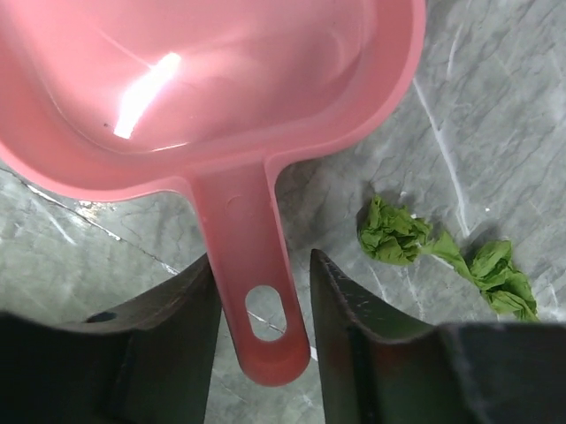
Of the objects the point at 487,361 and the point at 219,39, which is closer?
the point at 487,361

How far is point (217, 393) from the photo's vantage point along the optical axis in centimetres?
19.3

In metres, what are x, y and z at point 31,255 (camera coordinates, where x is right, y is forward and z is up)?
(-0.109, 0.149, -0.018)

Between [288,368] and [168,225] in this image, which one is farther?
[168,225]

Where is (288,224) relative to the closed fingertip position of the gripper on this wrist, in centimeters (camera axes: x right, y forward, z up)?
(0.9, 0.7, 1.3)

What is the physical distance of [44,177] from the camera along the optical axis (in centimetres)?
10.5

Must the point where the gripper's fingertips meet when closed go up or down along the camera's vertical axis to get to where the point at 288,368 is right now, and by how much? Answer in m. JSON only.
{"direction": "down", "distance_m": 0.037}

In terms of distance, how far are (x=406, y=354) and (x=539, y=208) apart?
0.166 metres

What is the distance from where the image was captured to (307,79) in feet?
0.434

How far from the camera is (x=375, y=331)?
0.224 feet

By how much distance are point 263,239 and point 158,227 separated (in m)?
0.062

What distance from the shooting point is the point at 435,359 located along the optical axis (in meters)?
0.035

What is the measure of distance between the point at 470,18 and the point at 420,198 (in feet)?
0.239

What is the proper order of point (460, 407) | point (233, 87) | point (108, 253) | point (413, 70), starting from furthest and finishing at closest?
point (108, 253), point (233, 87), point (413, 70), point (460, 407)

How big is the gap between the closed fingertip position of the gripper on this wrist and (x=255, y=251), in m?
0.037

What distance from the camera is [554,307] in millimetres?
193

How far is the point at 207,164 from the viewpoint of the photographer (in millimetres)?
107

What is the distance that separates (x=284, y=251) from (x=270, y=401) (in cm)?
13.0

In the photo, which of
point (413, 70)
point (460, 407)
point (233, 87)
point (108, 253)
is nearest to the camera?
point (460, 407)

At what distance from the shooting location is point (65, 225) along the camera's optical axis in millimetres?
146

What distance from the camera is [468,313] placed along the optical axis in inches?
7.40

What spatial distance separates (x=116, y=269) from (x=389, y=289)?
0.132 metres

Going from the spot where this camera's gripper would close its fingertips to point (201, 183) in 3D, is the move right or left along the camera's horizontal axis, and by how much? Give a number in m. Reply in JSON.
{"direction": "left", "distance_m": 0.019}

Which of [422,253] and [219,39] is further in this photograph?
[422,253]

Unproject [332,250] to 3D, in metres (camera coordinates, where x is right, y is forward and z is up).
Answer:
(0.024, 0.164, -0.017)

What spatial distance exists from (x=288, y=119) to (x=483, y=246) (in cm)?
11.6

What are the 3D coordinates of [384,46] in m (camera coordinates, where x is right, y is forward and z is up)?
(0.035, 0.118, 0.058)
